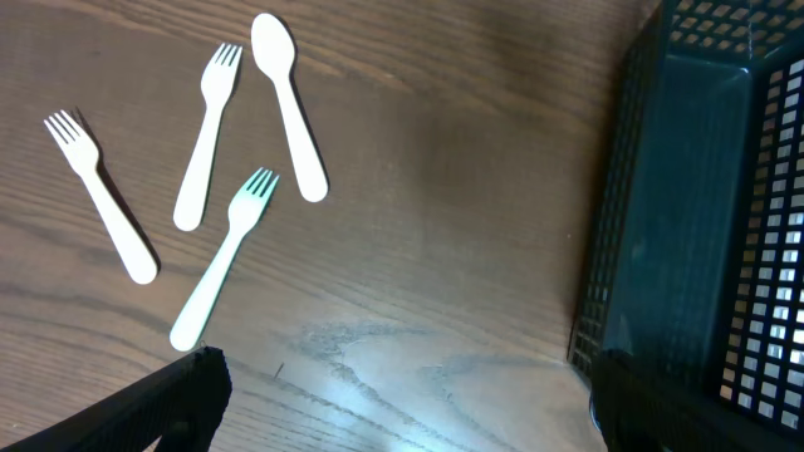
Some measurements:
Q: how far are the fingertips from the spoon located at (271, 44) (mm)? Digits only.
Answer: 324
Does reaching the dark basket located at (691, 303) mean moving the hand left or right?
Answer: right
Say whether the arm needs to shift left or right to align with the white fork located at (77, 145).
Answer: left
What distance along the pointing axis separates the jaws from the white fork located at (77, 145) (mm)? Digits only.
Answer: 263
